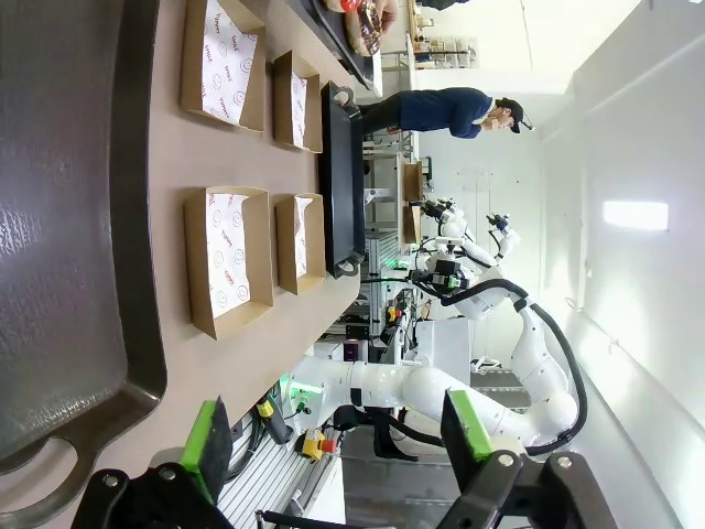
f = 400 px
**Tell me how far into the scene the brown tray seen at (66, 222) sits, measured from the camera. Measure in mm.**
about 222 mm

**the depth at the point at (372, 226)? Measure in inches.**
about 107.3 in

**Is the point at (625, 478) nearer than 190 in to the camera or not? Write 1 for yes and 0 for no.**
1

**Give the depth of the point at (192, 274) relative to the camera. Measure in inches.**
about 14.4 in

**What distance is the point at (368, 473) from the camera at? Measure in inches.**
about 152.3 in

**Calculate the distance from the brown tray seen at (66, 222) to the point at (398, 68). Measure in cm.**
about 422.9 cm

